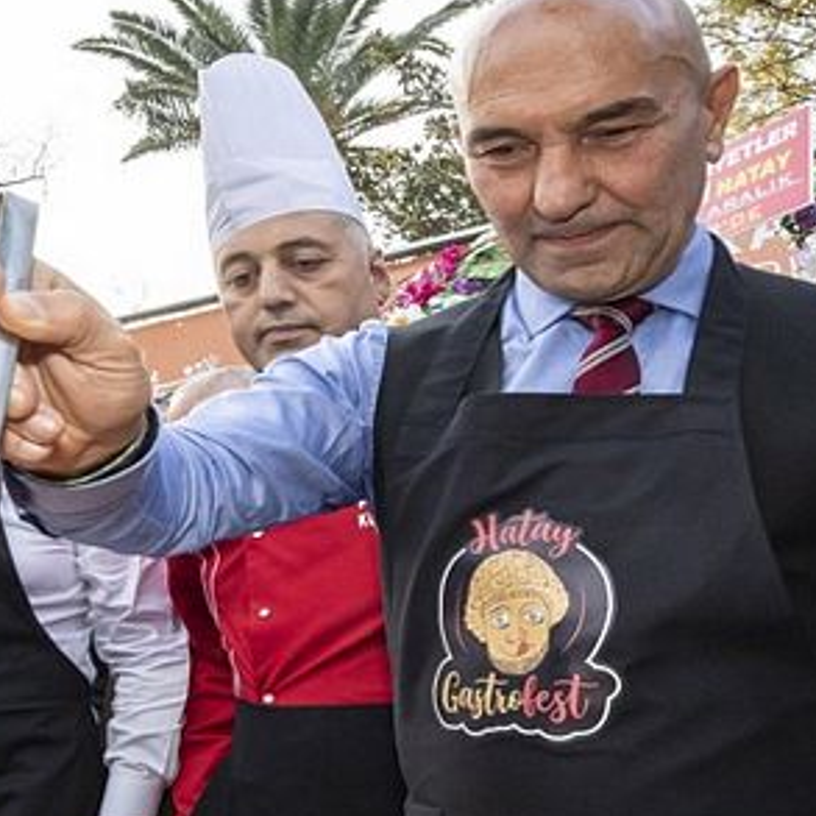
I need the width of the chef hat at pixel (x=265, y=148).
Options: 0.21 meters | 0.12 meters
0.21 meters

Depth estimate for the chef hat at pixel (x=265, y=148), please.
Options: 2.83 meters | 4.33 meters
2.83 meters

